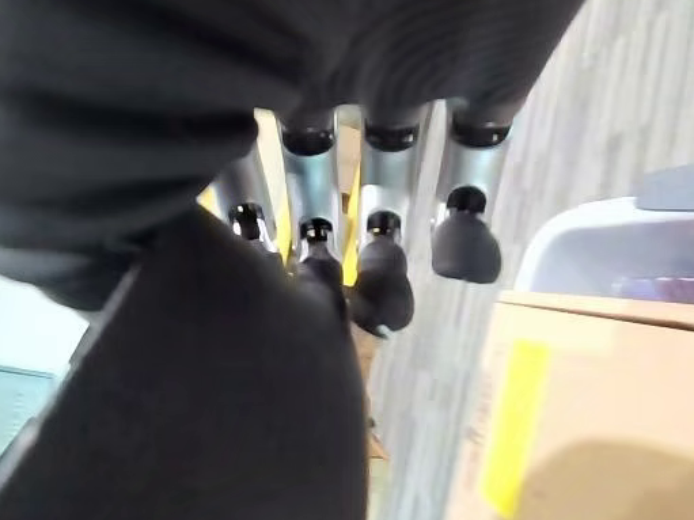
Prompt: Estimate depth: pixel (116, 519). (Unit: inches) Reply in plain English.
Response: It's 2 inches away.

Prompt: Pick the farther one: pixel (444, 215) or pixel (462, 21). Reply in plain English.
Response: Probably pixel (444, 215).

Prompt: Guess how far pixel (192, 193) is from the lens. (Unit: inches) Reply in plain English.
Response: I'd say 3 inches.

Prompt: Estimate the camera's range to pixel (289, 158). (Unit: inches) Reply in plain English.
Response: About 5 inches from the camera.

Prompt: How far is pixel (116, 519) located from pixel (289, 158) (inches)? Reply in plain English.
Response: Somewhere around 4 inches.

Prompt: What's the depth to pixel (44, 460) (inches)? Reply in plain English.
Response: The depth is 2 inches.

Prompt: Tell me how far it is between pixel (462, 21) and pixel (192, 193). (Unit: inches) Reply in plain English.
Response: 2 inches

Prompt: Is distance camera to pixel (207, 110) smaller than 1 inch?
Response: no

